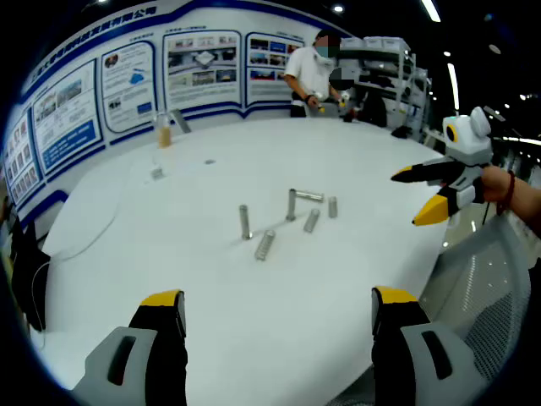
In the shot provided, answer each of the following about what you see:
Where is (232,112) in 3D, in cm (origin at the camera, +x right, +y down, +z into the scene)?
(-55.8, -124.0, 205.2)

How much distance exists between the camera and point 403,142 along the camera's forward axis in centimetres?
100.5

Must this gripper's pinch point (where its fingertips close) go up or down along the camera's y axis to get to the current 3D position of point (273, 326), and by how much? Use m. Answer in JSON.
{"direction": "down", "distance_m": 0.072}

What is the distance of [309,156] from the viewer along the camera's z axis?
1.852 feet

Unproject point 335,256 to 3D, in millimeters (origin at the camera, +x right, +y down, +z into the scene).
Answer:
(89, 72, 247)

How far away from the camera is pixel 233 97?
1939 millimetres

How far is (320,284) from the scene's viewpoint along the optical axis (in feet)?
0.69

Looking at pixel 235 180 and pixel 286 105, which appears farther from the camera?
pixel 286 105

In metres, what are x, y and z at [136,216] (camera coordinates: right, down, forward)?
(-0.303, 0.021, 0.307)

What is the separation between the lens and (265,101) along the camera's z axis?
220.2 centimetres

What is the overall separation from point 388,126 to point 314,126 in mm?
1648

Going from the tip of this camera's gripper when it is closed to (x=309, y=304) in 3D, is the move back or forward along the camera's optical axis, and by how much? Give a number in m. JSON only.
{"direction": "forward", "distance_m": 0.072}

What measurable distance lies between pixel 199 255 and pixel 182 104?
2.12 metres

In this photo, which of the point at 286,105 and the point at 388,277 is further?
the point at 286,105

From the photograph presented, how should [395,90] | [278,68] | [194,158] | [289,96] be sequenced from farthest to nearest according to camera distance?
[289,96] > [278,68] > [395,90] > [194,158]

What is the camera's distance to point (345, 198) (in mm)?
372

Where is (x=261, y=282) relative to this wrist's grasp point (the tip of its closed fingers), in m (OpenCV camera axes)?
(-0.020, 0.037, 0.098)

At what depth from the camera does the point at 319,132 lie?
0.90 metres

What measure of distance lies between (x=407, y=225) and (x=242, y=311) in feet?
1.13

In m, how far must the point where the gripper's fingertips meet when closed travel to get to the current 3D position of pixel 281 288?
0.10

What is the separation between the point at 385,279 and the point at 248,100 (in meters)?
2.45

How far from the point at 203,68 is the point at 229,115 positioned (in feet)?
2.42

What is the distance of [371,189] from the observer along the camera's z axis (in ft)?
1.34

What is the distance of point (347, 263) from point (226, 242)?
0.605 feet

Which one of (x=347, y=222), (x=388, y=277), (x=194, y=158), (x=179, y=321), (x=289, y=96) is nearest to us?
(x=179, y=321)

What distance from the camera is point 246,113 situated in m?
2.17

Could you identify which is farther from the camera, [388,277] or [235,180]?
[235,180]
